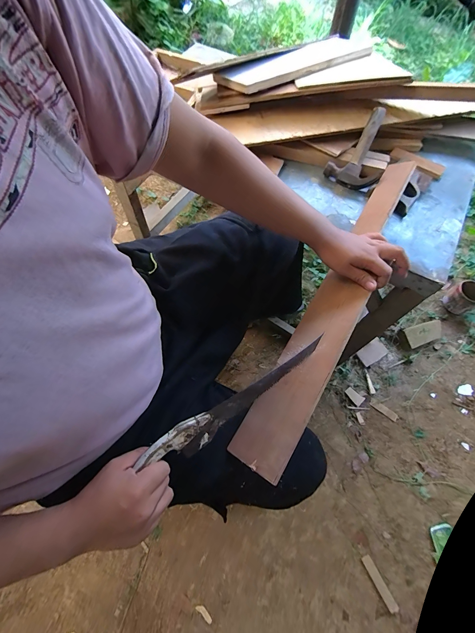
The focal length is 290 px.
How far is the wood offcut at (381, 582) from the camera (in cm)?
81.7
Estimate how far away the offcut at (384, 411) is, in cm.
104.1
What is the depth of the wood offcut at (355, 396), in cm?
105.8
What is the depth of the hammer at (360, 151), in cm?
68.9
